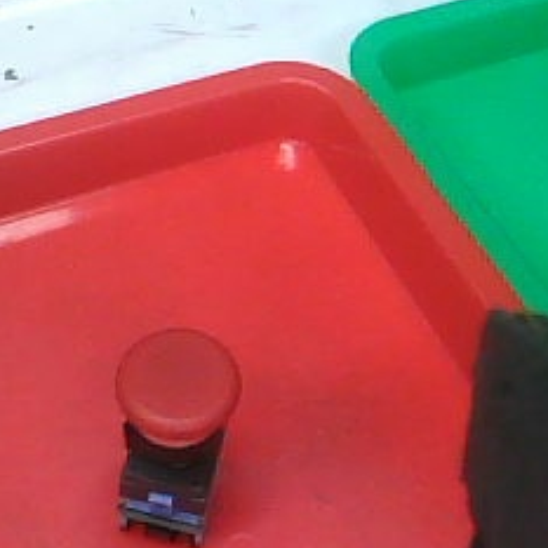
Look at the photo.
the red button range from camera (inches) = 14
